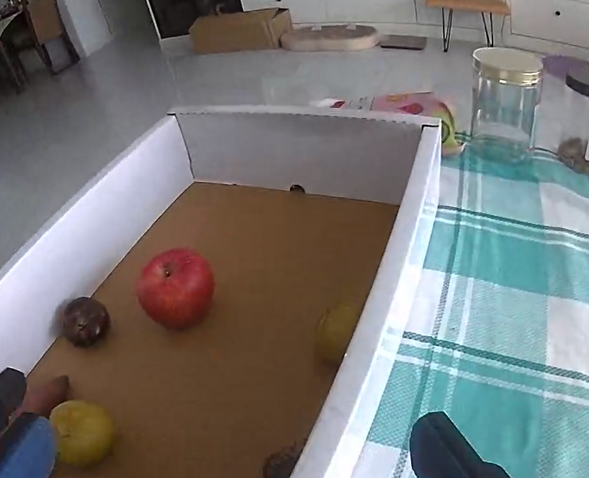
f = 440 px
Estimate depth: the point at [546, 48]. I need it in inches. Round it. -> 86 in
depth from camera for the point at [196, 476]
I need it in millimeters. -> 264 mm
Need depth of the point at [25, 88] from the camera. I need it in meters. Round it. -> 3.47 m
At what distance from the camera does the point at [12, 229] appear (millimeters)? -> 1682 mm
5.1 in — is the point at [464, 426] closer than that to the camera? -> No
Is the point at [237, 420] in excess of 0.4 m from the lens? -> No
